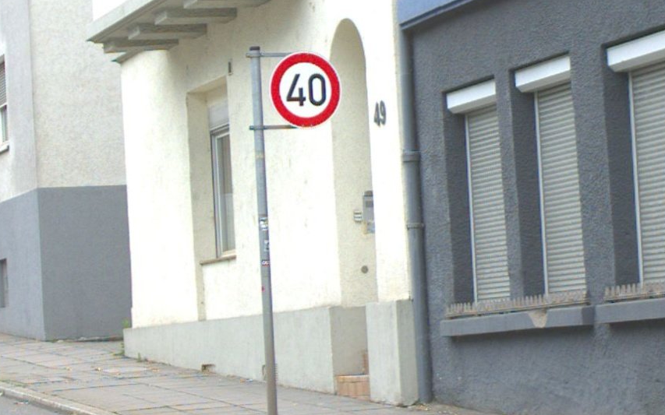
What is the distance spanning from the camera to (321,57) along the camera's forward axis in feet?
82.7

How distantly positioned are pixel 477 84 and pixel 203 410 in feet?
14.1

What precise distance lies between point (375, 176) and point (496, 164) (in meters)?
2.74

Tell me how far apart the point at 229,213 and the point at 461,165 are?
7.55 meters

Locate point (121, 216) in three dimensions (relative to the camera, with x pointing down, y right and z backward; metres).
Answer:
(0.12, -2.93, -36.93)

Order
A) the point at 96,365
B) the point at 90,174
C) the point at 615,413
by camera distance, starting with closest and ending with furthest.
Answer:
1. the point at 615,413
2. the point at 96,365
3. the point at 90,174

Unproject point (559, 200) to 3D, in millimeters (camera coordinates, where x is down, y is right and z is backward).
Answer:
(-55, 1720, -20375)

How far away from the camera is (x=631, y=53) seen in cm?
1860

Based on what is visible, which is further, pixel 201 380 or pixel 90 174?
pixel 90 174

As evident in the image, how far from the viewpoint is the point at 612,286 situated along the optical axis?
1915cm

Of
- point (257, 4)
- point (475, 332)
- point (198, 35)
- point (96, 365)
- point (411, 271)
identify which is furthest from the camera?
point (96, 365)

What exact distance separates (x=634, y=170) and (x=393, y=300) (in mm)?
5966

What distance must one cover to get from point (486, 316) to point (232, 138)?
840cm

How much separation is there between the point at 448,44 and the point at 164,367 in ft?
29.5

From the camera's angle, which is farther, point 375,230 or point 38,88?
point 38,88

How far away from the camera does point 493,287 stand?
71.1ft

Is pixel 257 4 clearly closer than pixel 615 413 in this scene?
No

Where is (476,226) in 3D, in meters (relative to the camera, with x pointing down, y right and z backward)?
(0.16, 1.17, -21.75)

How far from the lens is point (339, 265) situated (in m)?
24.9

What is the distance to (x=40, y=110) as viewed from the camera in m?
38.1

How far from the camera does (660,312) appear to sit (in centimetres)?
1787

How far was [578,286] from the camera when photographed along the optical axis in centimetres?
2019

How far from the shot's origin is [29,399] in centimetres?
2742
